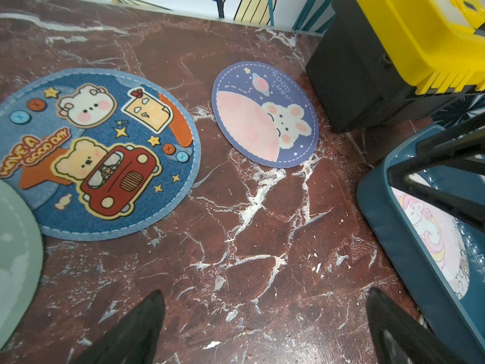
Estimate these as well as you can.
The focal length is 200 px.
If the robot turns its camera a little to the right, does the bear-car coaster located at x=91, y=143 move toward the middle of the view?
Answer: no
Which half of the picture (right or left) would you mask so that the bear-car coaster located at x=91, y=143 stays visible?
Answer: right
Would pushing the red car toward the gripper mean moving it leftward in the camera's view?
Answer: no
